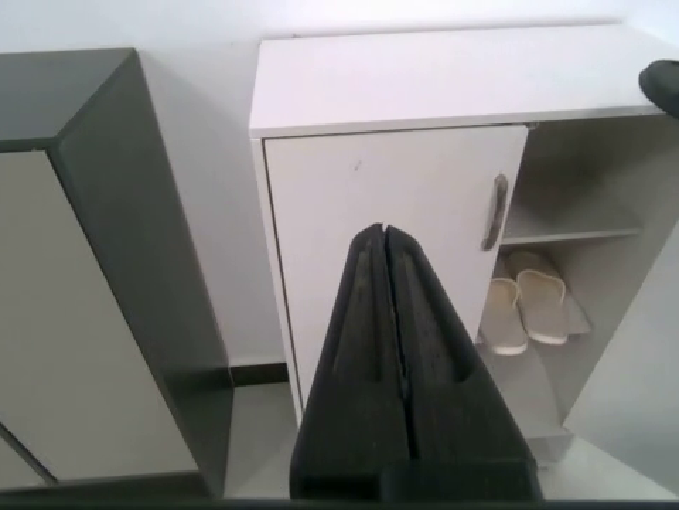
As the crow flies, pixel (282, 203) to the slim upright metal handle at (494, 213) is 20.5cm.
From where the picture was taken, the pale slippers at (534, 306) is about 71.2cm away.
The range from the camera to the closed door at (382, 179) is 42.2cm.
Seen from the camera, the slim upright metal handle at (494, 213) lies at a depth of 44.8cm.
